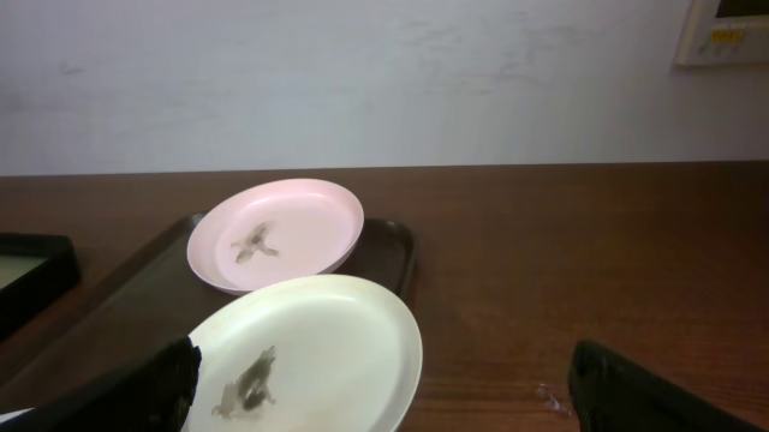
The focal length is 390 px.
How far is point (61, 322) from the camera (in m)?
0.35
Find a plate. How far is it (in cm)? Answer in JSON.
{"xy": [276, 235], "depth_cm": 44.7}
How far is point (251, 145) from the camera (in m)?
0.63
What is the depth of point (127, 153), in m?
0.66
